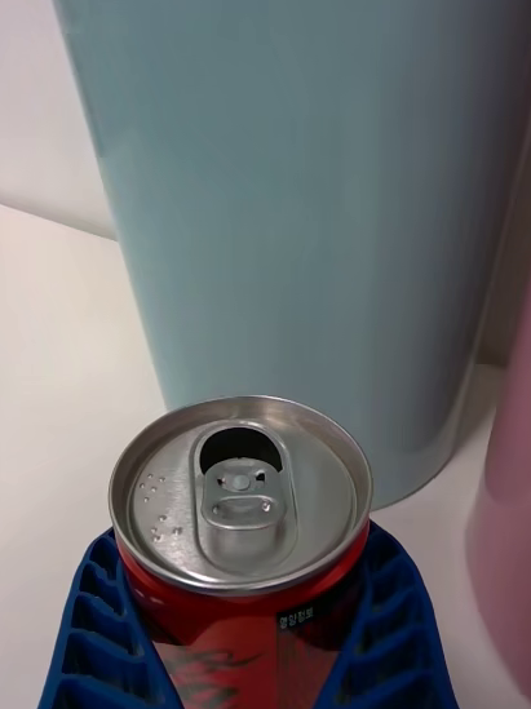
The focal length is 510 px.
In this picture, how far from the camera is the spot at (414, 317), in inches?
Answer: 6.3 inches
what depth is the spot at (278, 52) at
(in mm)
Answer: 111 millimeters
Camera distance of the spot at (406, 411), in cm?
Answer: 18.6 centimeters
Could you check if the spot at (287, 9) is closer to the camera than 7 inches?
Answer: Yep
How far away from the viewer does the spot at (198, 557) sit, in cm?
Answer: 9.3 centimeters
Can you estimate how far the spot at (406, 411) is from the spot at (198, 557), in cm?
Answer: 11.4 centimeters
